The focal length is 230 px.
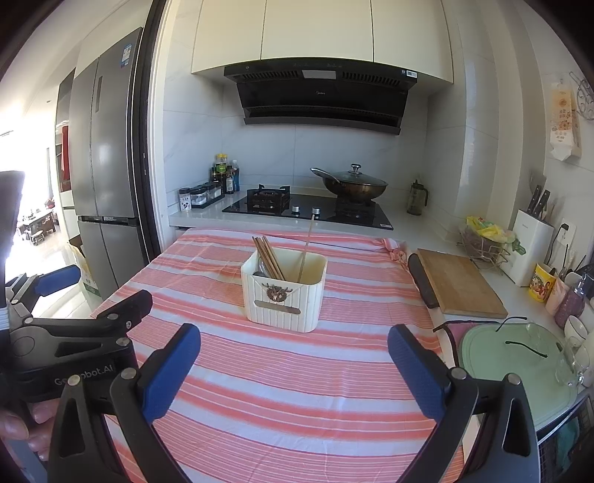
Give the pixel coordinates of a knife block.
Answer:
[529,245]

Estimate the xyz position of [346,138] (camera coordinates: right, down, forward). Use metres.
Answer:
(0.311, -0.685, 1.170)

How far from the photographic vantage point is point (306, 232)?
84.0 centimetres

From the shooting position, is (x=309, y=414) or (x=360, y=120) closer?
(x=309, y=414)

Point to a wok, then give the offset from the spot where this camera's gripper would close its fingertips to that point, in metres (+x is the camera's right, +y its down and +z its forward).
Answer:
(349, 186), offset (0.237, -0.335, 0.786)

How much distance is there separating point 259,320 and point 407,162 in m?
1.216

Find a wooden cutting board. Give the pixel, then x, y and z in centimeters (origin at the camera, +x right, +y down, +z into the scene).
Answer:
(459, 282), at (44.9, 7.0, 49.7)

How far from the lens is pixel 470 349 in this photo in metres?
0.305

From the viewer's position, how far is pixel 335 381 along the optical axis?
1.171 ft

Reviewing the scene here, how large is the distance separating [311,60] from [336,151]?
22.78 inches

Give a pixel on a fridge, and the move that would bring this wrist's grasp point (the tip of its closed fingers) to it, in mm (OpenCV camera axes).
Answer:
(108, 178), offset (-985, -451, 734)

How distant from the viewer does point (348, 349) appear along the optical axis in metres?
0.423

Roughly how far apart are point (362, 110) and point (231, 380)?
1.235 metres

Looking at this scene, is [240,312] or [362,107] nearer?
[240,312]

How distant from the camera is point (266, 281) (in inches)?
16.67

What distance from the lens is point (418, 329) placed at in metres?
0.450

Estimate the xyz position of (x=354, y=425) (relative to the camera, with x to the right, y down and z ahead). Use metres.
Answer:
(0.096, 0.263, 0.277)

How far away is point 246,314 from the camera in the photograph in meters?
0.489

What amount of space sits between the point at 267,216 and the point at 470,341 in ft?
2.777

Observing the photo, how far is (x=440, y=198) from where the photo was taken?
90.5 centimetres

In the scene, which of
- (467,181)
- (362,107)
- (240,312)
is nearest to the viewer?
(240,312)

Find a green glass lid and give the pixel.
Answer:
(520, 357)
